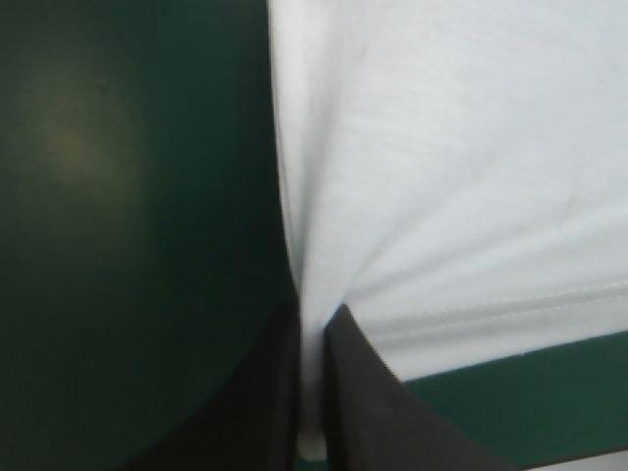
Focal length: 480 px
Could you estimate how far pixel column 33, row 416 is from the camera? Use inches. Somewhere near 6.0 in.
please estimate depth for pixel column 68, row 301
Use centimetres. Approximately 14.4 cm.
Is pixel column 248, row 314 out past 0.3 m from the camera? no
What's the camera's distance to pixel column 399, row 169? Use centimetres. Looks like 13.1 cm.
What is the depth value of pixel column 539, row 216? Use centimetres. Close to 14.5 cm.
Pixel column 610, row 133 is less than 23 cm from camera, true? yes
